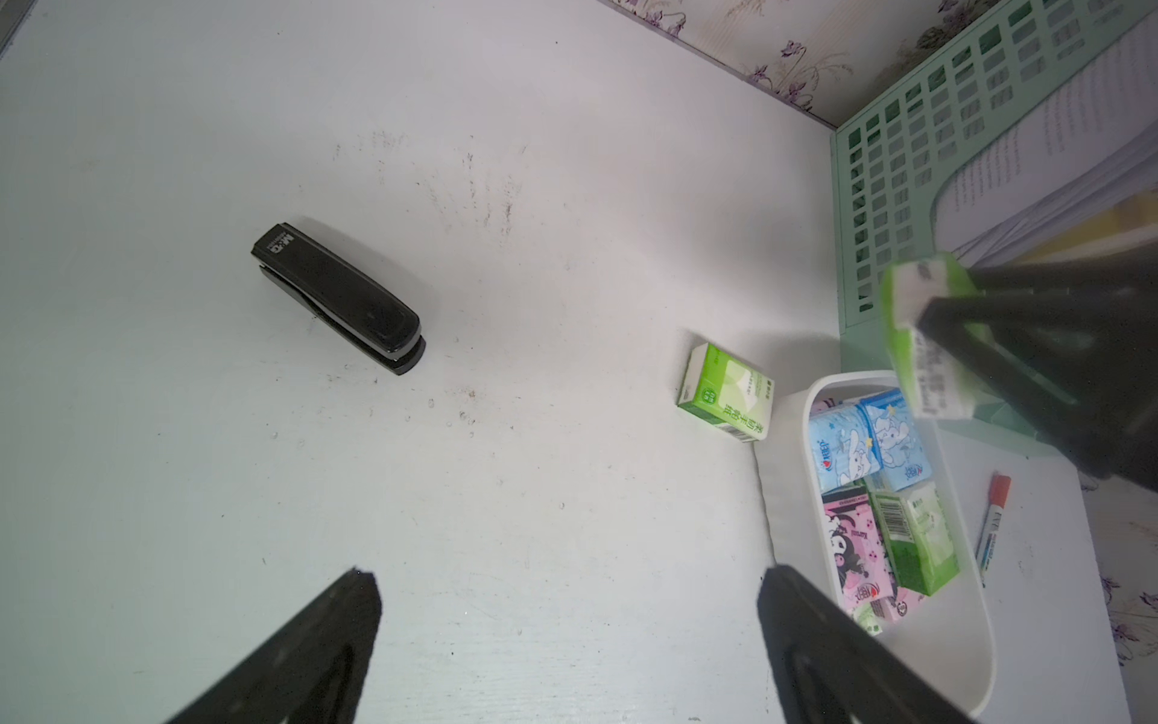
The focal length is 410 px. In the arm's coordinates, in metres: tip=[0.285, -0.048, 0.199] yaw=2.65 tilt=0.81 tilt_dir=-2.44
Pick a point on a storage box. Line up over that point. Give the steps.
Storage box: at (940, 665)
Where the gripper would land: (465, 516)
Error right in the picture: about 0.397 m
Error up in the picture: about -0.122 m
Picture right, in the arm's axes = (cos(yaw), sin(yaw)) = (cos(2.65), sin(2.65)) = (-0.882, 0.472)
Picture up, in the arm's axes = (-sin(yaw), cos(yaw)) = (-0.472, -0.882)
Move = error right * picture right + error up * picture up = 0.397 * (-0.882, 0.472) + (-0.122) * (-0.472, -0.882) = (-0.293, 0.295) m
Target = tip + move = (0.285, -0.048) + (-0.293, 0.295) = (-0.008, 0.247) m
Distance to move = sqrt((-0.293)^2 + 0.295^2) = 0.416 m
Lined up to begin with (within 0.02 m)? 0.416 >= 0.02, so no
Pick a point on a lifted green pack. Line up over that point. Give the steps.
Lifted green pack: at (932, 381)
Where the gripper would land: (465, 516)
Error right in the picture: about 0.195 m
Error up in the picture: about 0.064 m
Picture right, in the arm's axes = (cos(yaw), sin(yaw)) = (cos(2.65), sin(2.65)) = (-0.882, 0.472)
Picture up, in the arm's axes = (-sin(yaw), cos(yaw)) = (-0.472, -0.882)
Move = error right * picture right + error up * picture up = 0.195 * (-0.882, 0.472) + 0.064 * (-0.472, -0.882) = (-0.202, 0.036) m
Target = tip + move = (0.285, -0.048) + (-0.202, 0.036) = (0.083, -0.012) m
Distance to move = sqrt((-0.202)^2 + 0.036^2) = 0.205 m
Lined up to begin with (within 0.02 m)? 0.205 >= 0.02, so no
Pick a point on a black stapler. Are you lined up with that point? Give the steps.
Black stapler: at (339, 300)
Where the gripper would land: (465, 516)
Error right in the picture: about -0.083 m
Error up in the picture: about 0.115 m
Picture right, in the arm's axes = (cos(yaw), sin(yaw)) = (cos(2.65), sin(2.65)) = (-0.882, 0.472)
Picture up, in the arm's axes = (-sin(yaw), cos(yaw)) = (-0.472, -0.882)
Move = error right * picture right + error up * picture up = -0.083 * (-0.882, 0.472) + 0.115 * (-0.472, -0.882) = (0.019, -0.141) m
Target = tip + move = (0.285, -0.048) + (0.019, -0.141) = (0.304, -0.189) m
Distance to move = sqrt(0.019^2 + (-0.141)^2) = 0.142 m
Lined up (within 0.02 m)? 0.142 >= 0.02, so no
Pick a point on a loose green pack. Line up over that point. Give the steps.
Loose green pack: at (727, 391)
Where the gripper would land: (465, 516)
Error right in the picture: about 0.197 m
Error up in the picture: about 0.085 m
Picture right, in the arm's axes = (cos(yaw), sin(yaw)) = (cos(2.65), sin(2.65)) = (-0.882, 0.472)
Picture up, in the arm's axes = (-sin(yaw), cos(yaw)) = (-0.472, -0.882)
Move = error right * picture right + error up * picture up = 0.197 * (-0.882, 0.472) + 0.085 * (-0.472, -0.882) = (-0.214, 0.018) m
Target = tip + move = (0.285, -0.048) + (-0.214, 0.018) = (0.071, -0.030) m
Distance to move = sqrt((-0.214)^2 + 0.018^2) = 0.215 m
Lined up to begin with (within 0.02 m)? 0.215 >= 0.02, so no
